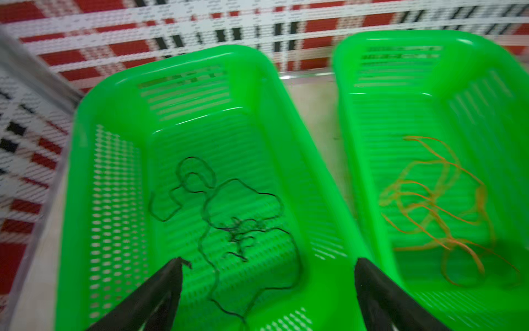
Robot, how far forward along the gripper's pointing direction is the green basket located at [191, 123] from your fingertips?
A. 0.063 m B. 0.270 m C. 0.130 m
B
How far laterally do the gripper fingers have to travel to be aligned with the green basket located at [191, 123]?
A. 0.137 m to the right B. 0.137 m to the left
B
